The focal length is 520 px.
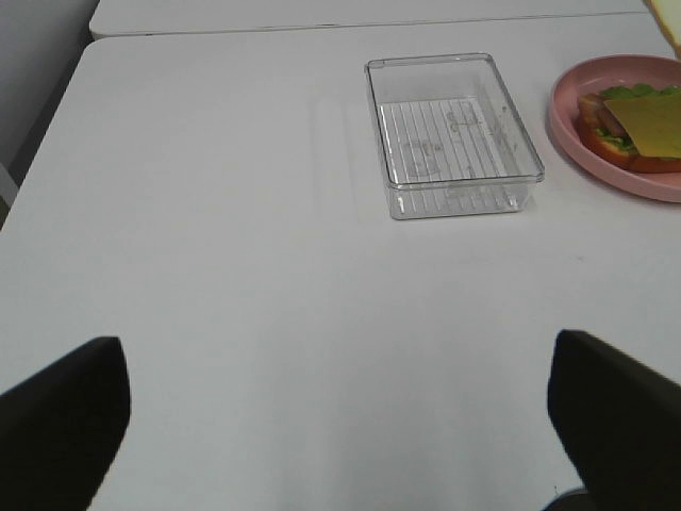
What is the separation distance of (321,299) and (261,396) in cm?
8.9

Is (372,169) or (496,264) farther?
(372,169)

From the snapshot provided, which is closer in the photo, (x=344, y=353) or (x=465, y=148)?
(x=344, y=353)

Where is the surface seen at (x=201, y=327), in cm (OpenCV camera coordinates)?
(-10.4, 7.2, 40.1)

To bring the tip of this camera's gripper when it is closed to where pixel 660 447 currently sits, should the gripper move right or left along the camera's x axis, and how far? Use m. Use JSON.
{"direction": "right", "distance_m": 0.052}

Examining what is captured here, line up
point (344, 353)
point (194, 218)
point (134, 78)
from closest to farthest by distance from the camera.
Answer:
point (344, 353)
point (194, 218)
point (134, 78)

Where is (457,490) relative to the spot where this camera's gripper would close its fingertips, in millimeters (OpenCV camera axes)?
(72, 125, 202)

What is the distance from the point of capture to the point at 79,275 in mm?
434

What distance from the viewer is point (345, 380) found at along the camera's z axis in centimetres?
37.1

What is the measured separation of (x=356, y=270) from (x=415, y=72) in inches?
9.84

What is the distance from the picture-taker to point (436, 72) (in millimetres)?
566

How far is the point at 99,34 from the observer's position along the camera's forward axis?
68.7 centimetres

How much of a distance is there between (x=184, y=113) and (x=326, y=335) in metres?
0.317

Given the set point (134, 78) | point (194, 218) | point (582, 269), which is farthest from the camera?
point (134, 78)

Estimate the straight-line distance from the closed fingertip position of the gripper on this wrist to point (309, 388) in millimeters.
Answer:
259

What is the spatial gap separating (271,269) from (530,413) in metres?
0.220

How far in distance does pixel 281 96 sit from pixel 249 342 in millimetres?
311

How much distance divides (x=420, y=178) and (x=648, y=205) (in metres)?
0.204

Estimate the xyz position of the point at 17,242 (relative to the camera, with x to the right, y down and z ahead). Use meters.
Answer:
(-0.277, 0.009, 0.457)

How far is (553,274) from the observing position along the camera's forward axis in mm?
430

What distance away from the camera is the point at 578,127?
21.15 inches

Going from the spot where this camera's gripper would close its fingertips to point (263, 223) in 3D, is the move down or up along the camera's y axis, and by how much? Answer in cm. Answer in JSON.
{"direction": "up", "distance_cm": 4.0}

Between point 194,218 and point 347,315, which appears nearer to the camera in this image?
point 347,315

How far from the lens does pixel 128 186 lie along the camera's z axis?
501 millimetres

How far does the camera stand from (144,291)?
42.3 cm

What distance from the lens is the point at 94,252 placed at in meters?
0.450

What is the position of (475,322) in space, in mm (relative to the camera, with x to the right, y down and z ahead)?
(104, 68, 401)
